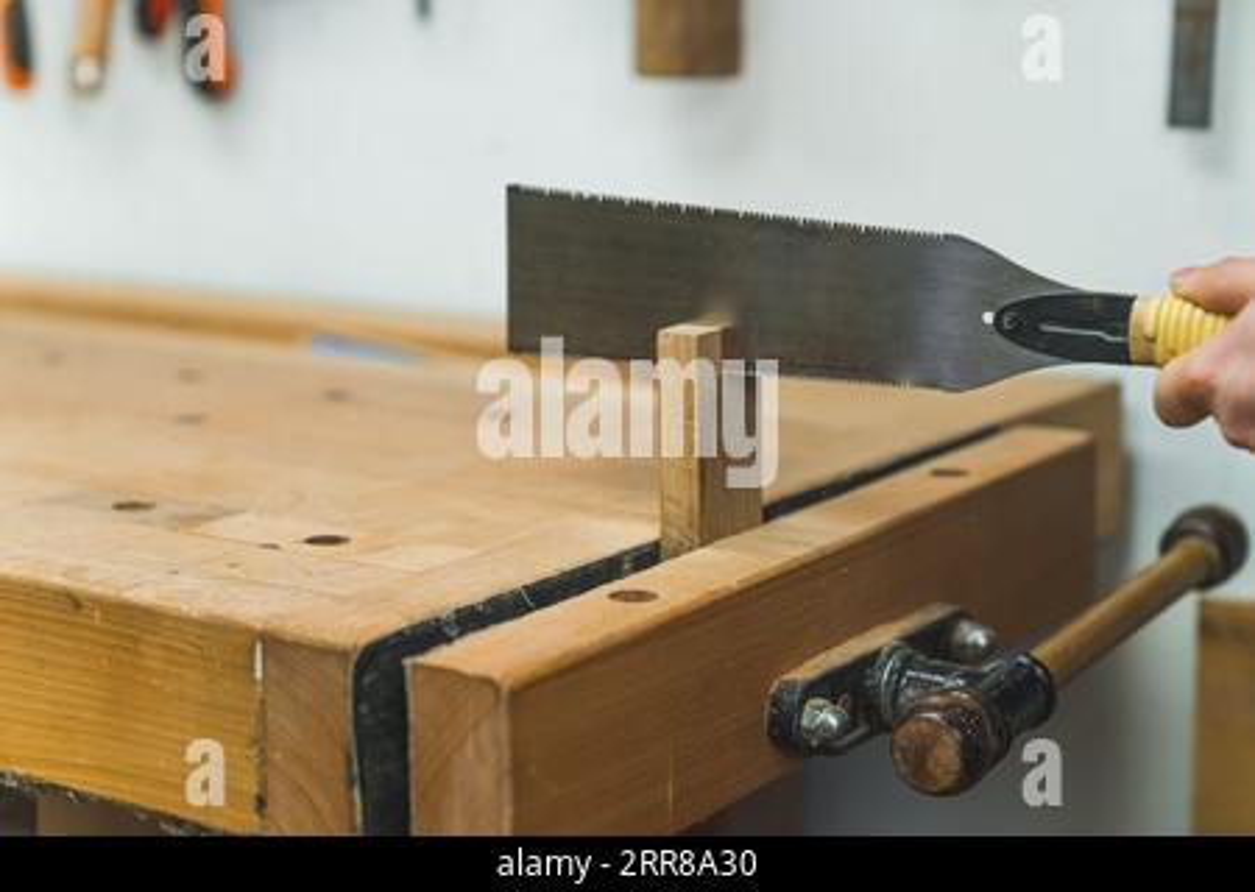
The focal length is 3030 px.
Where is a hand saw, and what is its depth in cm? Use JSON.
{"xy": [815, 294], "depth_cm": 161.8}
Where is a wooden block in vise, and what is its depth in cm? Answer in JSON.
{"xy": [690, 427], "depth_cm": 158.8}
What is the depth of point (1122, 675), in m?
2.08
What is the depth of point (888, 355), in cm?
161.9
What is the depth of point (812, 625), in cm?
160.2
